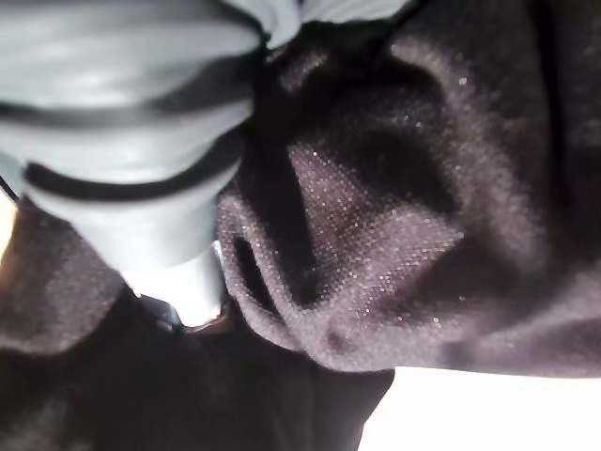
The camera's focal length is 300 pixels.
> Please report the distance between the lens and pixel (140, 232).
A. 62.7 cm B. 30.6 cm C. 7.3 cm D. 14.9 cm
C
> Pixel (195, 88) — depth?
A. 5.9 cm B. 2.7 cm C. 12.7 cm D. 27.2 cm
A
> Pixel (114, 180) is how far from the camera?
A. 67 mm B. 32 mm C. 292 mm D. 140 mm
A
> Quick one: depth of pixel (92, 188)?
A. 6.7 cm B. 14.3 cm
A
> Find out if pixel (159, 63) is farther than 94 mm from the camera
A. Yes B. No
B
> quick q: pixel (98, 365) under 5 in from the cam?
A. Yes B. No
A
